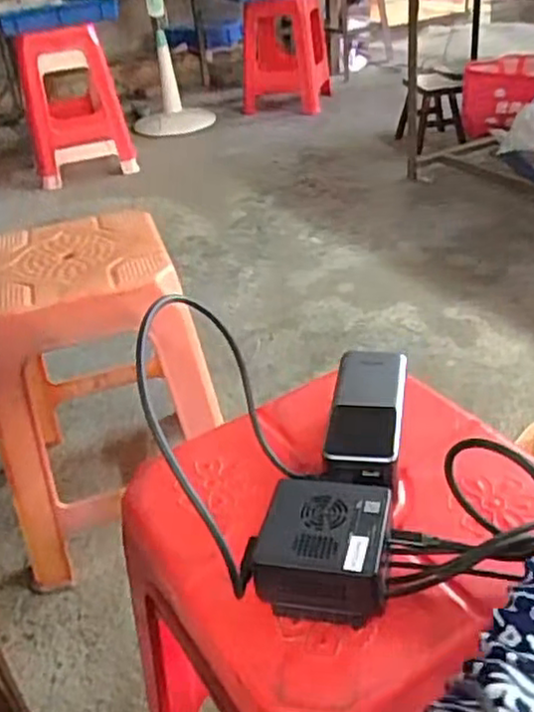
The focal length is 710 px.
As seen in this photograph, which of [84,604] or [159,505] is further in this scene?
[84,604]

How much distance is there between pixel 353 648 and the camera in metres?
0.420

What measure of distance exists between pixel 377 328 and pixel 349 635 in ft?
4.487

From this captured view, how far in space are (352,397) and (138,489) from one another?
0.587ft

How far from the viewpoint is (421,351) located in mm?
1633

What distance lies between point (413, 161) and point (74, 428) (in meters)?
1.830

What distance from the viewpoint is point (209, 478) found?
558 millimetres

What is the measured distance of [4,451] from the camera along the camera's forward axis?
1.054 meters

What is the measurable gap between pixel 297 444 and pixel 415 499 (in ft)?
0.367

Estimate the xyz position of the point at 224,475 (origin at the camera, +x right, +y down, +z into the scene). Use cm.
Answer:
(-3.3, 9.4, 55.9)

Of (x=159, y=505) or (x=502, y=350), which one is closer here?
(x=159, y=505)

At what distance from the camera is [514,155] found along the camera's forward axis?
2.614 m

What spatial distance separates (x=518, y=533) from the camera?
0.432m

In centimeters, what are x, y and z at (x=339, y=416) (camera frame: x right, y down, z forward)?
(5.4, 4.4, 52.3)

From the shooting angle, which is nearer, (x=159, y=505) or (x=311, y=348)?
(x=159, y=505)

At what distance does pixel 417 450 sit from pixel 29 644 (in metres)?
0.760

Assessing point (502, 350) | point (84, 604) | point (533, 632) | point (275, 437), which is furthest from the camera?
point (502, 350)

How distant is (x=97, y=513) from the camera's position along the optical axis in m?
1.086

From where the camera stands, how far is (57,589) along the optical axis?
1.132 meters

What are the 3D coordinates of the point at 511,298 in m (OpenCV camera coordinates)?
(0.610, -0.143, 1.753)

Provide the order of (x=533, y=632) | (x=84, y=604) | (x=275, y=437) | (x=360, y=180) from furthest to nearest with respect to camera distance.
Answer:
1. (x=360, y=180)
2. (x=84, y=604)
3. (x=275, y=437)
4. (x=533, y=632)

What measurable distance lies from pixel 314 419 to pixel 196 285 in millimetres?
1470

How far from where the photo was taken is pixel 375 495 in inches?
17.86
